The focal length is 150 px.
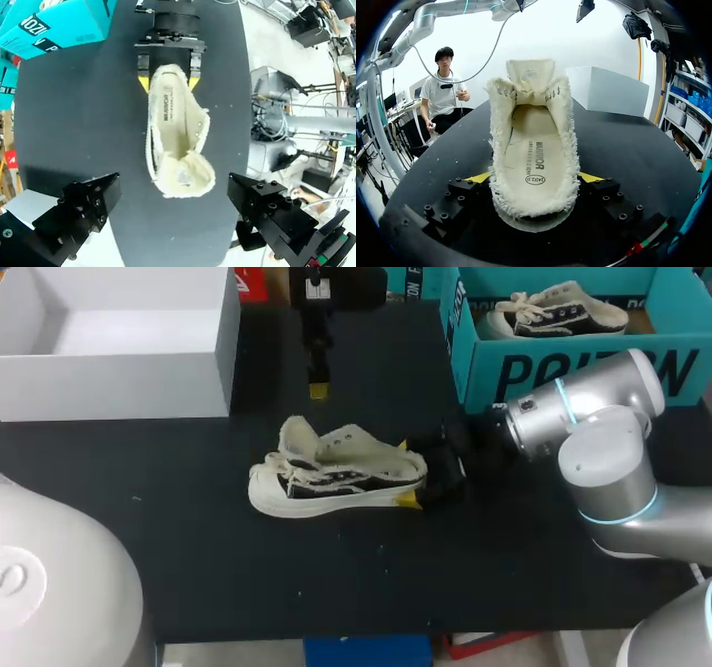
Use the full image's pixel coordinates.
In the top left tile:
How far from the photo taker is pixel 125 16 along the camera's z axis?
0.857 ft

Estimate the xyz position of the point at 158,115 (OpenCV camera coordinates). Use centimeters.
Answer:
(-3.8, -3.6, 29.0)

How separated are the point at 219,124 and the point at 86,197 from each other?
323 mm

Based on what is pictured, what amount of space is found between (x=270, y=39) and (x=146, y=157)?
75.47 inches

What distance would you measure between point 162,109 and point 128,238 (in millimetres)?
365

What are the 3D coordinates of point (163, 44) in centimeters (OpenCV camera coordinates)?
(-2.6, -15.6, 22.7)

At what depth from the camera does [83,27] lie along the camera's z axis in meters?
0.188

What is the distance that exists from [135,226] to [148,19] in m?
0.529

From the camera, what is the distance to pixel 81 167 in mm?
280

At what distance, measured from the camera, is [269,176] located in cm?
139.8

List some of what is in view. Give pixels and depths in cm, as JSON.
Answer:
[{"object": "shoe", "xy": [172, 127], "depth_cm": 29.7}]

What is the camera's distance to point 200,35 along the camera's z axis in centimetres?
31.0

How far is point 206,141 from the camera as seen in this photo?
1.119 feet

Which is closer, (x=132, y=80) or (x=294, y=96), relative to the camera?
(x=132, y=80)

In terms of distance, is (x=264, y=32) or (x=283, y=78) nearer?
(x=283, y=78)

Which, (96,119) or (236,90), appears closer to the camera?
(96,119)

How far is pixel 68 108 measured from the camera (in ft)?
0.854

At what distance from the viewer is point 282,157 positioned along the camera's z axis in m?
0.960
